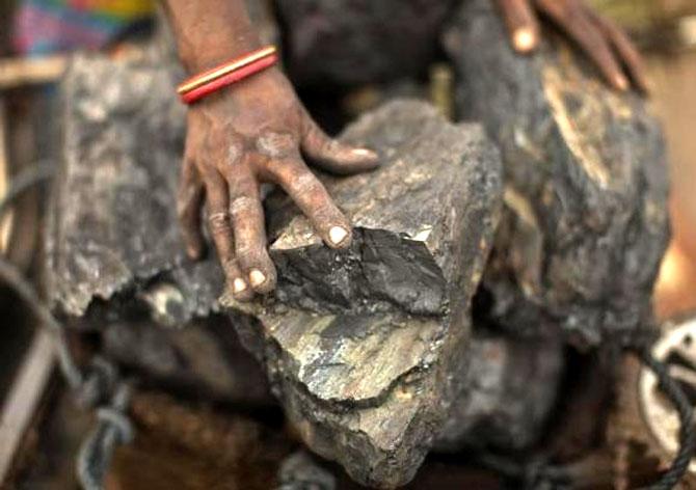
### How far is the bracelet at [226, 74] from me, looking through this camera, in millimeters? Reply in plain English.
In this image, the depth of the bracelet at [226, 74] is roughly 982 millimeters.

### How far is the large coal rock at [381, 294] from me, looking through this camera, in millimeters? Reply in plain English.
In this image, the depth of the large coal rock at [381, 294] is roughly 934 millimeters.

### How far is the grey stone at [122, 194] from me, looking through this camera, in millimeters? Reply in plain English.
In this image, the depth of the grey stone at [122, 194] is roughly 1100 millimeters.

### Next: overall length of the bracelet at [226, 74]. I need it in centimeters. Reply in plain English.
The span of the bracelet at [226, 74] along its longest direction is 7.5 centimeters.

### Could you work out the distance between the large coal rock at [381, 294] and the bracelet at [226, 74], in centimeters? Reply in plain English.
As the crow flies, the large coal rock at [381, 294] to the bracelet at [226, 74] is 19.6 centimeters.

